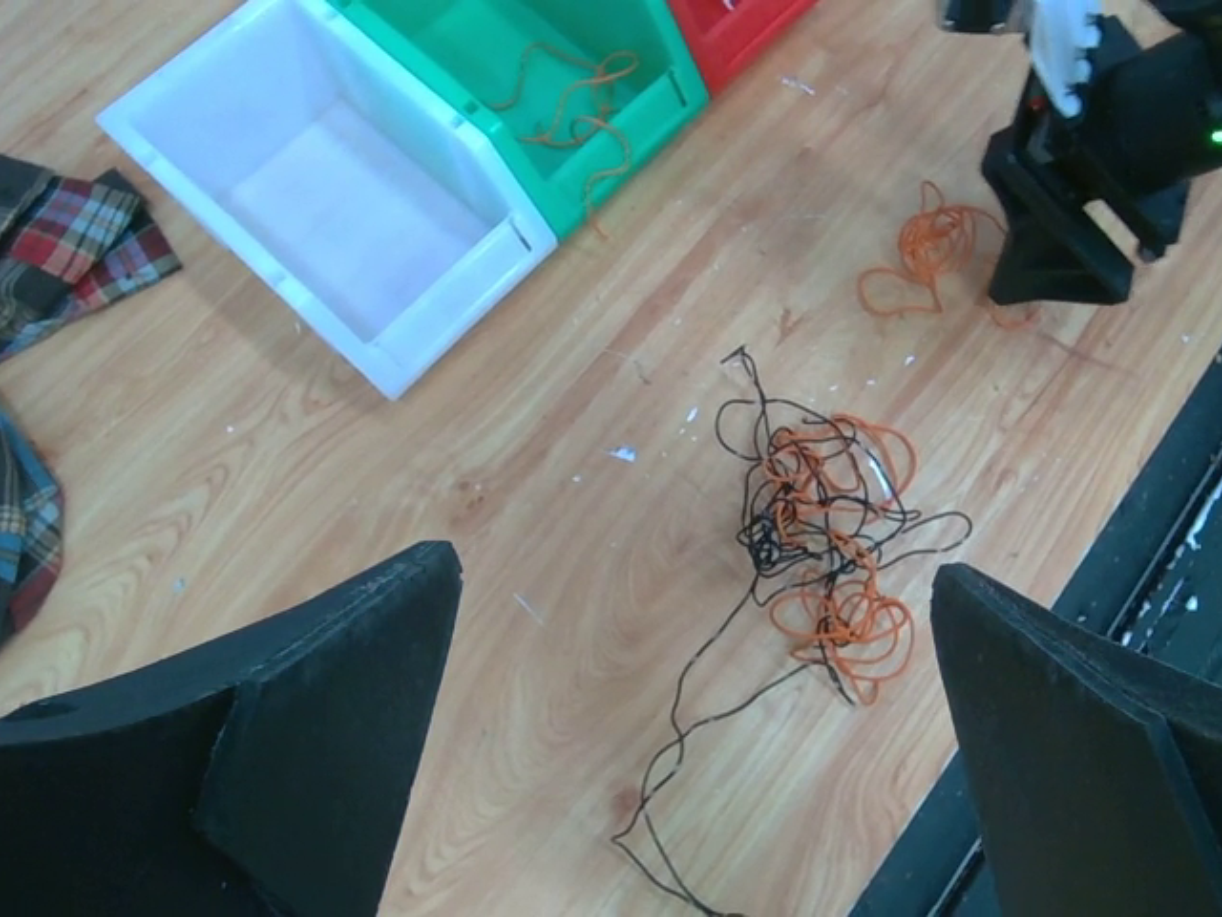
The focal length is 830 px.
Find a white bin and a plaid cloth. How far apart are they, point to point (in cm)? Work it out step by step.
White bin: at (329, 170), depth ~ 46.7 cm
Plaid cloth: at (48, 249), depth ~ 43.3 cm
Gap in the image plane ~ 14.5 cm
Depth gap = 46.7 - 43.3 = 3.4 cm
Straight-line distance = sqrt(gap in the image plane**2 + depth gap**2) = sqrt(14.5**2 + 3.4**2) = 14.9 cm
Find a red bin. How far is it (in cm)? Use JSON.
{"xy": [724, 46], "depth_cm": 45.4}
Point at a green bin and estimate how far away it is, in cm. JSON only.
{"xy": [459, 39], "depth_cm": 49.2}
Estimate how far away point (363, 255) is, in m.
0.456
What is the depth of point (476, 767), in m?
0.396
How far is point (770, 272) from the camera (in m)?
0.468
